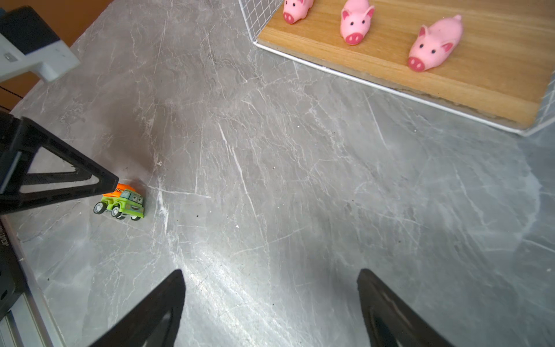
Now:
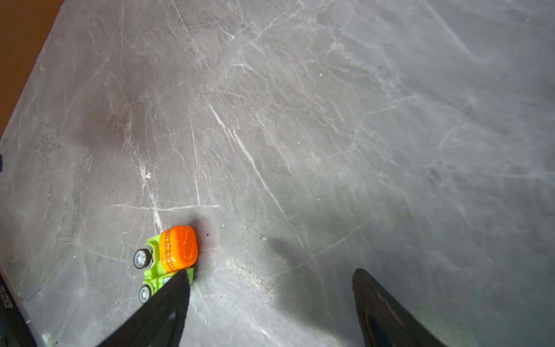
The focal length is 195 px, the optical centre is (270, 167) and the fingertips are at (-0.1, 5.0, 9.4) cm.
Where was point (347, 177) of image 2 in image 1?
[299, 196]
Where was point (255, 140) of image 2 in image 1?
[246, 158]
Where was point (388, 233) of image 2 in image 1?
[315, 236]
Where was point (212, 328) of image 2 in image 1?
[187, 282]
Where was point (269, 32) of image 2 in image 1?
[272, 87]
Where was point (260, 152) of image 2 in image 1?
[248, 167]
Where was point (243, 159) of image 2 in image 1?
[234, 169]
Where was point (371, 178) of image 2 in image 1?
[313, 201]
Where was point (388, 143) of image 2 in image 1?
[327, 181]
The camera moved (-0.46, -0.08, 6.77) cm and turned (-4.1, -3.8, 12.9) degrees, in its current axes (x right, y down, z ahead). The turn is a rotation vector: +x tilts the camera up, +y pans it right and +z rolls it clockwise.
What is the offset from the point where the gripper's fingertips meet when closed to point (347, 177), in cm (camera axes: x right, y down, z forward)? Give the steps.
Match in image 1: (299, 196)
Lens distortion: small
Without the rotation = (299, 196) rotated by (4.1, 3.8, -12.9) degrees = (316, 174)
Disparity in x = 316 - 347 = -31 px
Pixels from centre = 316 - 270 = 46 px
Depth = (focal length * move right - pixels from centre * move ahead) / disparity = (195 * (-0.46) - 46 * 6.77) / (-31) = (-89.7 - 311.42) / (-31) = -401.12 / (-31) = 12.9 cm
Right of the camera = (x - centre x) * depth / focal length = (347 - 270) * 12.9 / 195 = 5.1 cm
Down from the camera = (y - centre y) * depth / focal length = (177 - 167) * 12.9 / 195 = 0.7 cm
From the fingertips = (right, down, depth) - fingertips = (5.1, 0.7, 12.9) - (-0.1, 5.0, 9.4) = (5.2, -4.3, 3.5) cm
Between the fingers? no
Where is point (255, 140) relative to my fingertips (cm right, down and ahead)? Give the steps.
Match in image 1: (246, 158)
Lens distortion: small
Without the rotation = (246, 158) rotated by (4.1, 3.8, -12.9) degrees = (256, 148)
Disparity in y = 148 - 140 = 8 px, too small to triangulate
Depth by eye ~ 15.9 cm
Right of the camera = (x - centre x) * depth / focal length = (255 - 270) * 15.9 / 195 = -1.2 cm
Down from the camera = (y - centre y) * depth / focal length = (140 - 167) * 15.9 / 195 = -2.2 cm
From the fingertips = (right, down, depth) - fingertips = (-1.2, -2.2, 15.9) - (-0.1, 5.0, 9.4) = (-1.1, -7.2, 6.5) cm
Between the fingers? no
